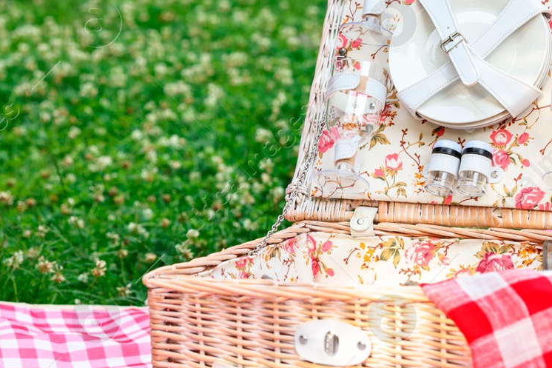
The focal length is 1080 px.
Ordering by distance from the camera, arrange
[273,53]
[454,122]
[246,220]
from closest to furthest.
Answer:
[454,122], [246,220], [273,53]

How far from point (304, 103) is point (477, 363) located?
2621mm

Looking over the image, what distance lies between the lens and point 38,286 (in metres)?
3.34

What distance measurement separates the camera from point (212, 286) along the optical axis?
83.3 inches

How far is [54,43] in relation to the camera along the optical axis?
17.3 ft

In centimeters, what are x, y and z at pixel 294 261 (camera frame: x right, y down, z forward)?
(5, 20, 286)

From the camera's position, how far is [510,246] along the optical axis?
106 inches

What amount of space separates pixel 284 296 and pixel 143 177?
1954 millimetres

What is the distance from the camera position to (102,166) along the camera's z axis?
4.05 meters

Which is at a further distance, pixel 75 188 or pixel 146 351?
pixel 75 188

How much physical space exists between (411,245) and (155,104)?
2094 millimetres

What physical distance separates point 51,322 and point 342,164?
992mm

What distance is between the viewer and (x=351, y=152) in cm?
278

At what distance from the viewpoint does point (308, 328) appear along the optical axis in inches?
81.0

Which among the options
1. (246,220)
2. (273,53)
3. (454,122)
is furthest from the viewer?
(273,53)

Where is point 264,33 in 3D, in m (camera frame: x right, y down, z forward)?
(-0.06, -0.74, 5.35)

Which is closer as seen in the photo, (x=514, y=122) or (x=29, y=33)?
(x=514, y=122)

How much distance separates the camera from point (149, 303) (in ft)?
7.25

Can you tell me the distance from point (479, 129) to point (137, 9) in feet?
10.8

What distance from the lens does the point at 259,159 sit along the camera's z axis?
401cm

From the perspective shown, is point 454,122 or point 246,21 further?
point 246,21

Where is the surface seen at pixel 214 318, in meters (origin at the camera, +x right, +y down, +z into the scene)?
(-0.12, 0.27, 2.15)

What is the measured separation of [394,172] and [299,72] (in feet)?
6.99
